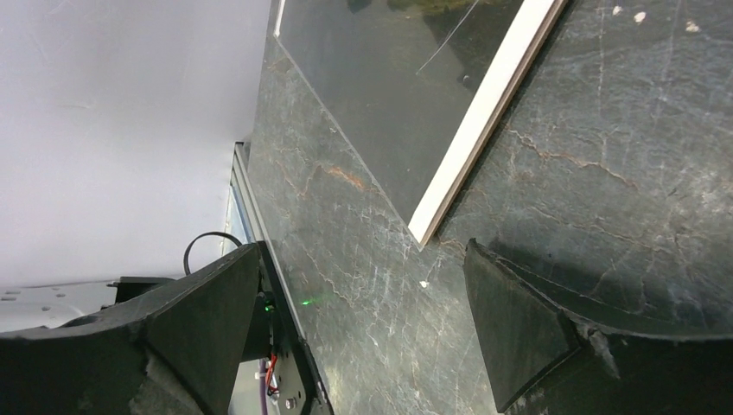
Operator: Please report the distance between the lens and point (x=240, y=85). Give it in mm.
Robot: 534mm
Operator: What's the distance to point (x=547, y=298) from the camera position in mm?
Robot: 88mm
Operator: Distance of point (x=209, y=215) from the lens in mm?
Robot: 647mm
